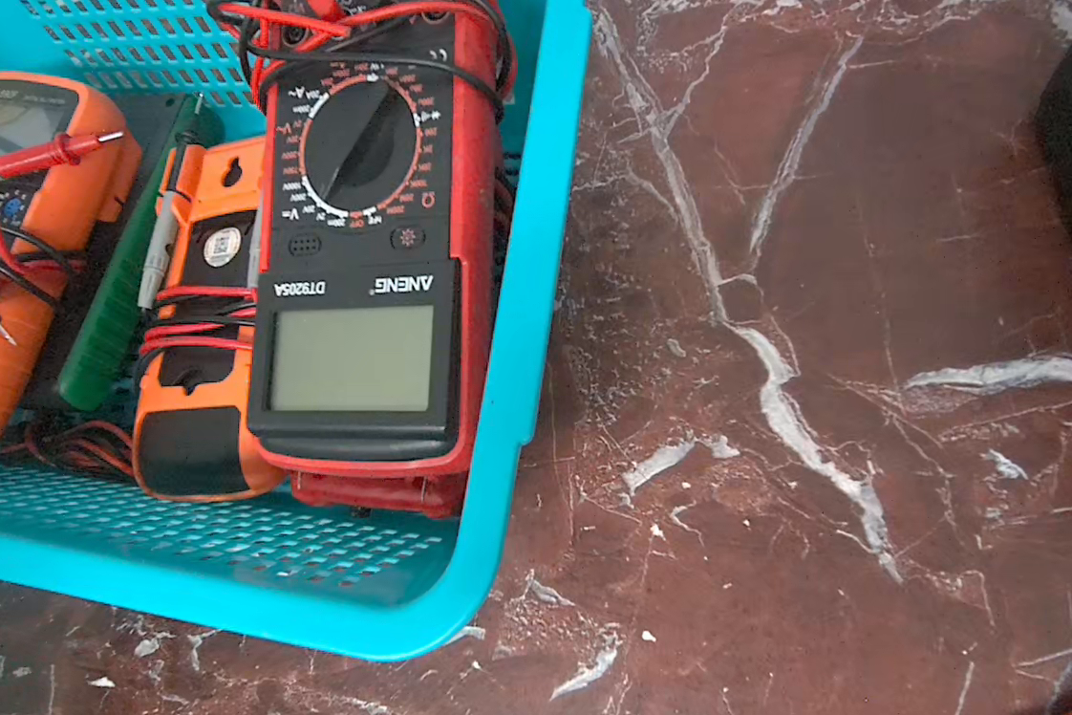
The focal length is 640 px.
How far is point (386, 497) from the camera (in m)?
0.258
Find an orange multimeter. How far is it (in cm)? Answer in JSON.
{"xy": [198, 457], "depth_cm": 27.8}
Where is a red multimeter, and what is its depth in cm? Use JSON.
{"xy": [382, 138], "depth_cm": 22.7}
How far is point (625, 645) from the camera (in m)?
0.267
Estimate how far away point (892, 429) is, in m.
0.264
